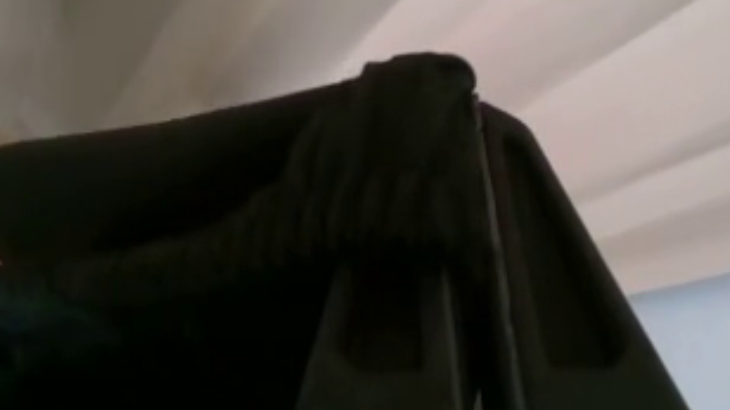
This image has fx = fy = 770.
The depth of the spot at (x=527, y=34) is 67.1 cm.
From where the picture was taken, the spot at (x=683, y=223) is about 96.0 cm away.
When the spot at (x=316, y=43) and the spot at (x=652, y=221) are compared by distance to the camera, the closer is the spot at (x=316, y=43).
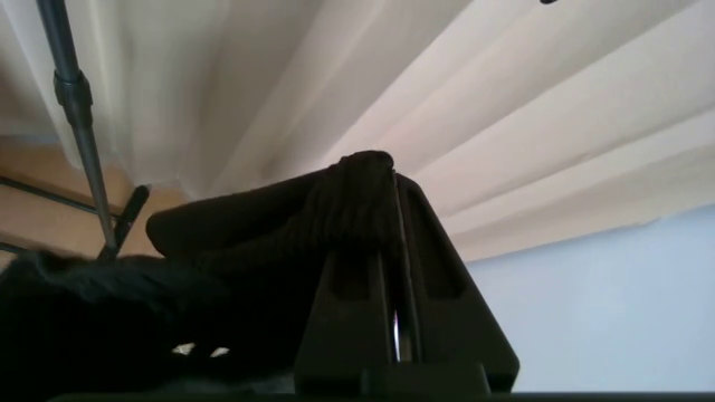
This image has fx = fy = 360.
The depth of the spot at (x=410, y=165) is 76.5 cm.
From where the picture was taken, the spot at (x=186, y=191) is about 118.8 cm away.
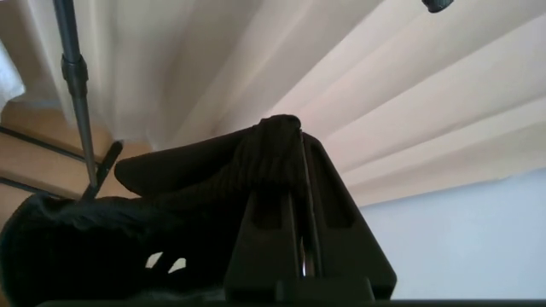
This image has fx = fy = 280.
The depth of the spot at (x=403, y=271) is 87.0 cm.
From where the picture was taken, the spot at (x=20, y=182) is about 94.5 cm away.
